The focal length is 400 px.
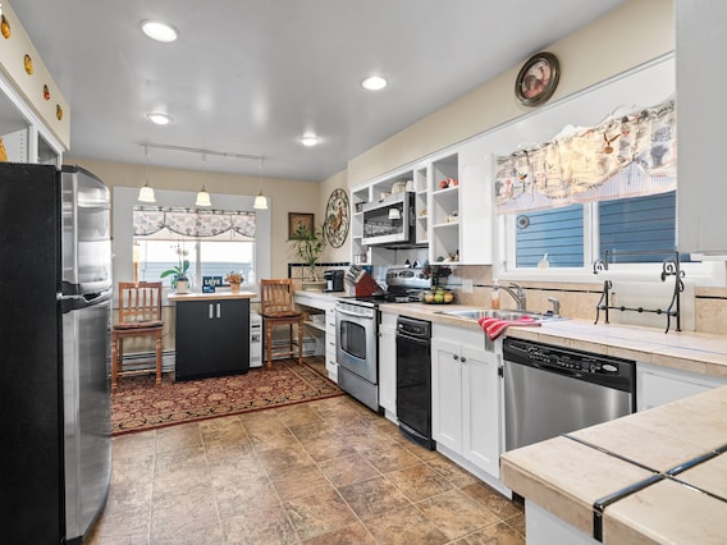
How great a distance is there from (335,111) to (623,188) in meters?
2.13

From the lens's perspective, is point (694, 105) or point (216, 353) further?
point (216, 353)

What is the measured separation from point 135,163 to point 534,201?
14.5 feet

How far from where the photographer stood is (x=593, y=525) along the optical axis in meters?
0.50

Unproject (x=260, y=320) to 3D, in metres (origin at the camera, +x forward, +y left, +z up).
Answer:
(4.77, 1.25, -0.58)

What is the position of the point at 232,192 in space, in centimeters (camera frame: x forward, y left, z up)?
(522, 174, 106)

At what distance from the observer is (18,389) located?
1545mm

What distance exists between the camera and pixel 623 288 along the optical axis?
2.08m

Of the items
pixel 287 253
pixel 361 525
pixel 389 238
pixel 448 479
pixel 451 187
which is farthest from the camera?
pixel 287 253

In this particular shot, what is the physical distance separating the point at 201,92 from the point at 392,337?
2.26 metres

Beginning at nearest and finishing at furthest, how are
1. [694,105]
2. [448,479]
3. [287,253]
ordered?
[694,105], [448,479], [287,253]

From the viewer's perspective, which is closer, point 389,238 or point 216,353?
point 389,238

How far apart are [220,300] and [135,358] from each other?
126cm

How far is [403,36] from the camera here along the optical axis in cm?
218

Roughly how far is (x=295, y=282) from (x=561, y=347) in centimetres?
423

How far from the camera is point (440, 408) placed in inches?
100.0

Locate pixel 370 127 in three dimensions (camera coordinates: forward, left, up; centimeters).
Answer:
(358, -6, 131)

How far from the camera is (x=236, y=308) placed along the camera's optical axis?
4.55m

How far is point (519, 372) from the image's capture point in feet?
6.53

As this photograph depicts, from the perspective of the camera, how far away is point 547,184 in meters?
2.38

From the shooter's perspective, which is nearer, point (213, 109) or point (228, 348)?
point (213, 109)

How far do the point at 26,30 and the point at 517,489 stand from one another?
9.59ft

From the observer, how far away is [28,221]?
1.55 metres
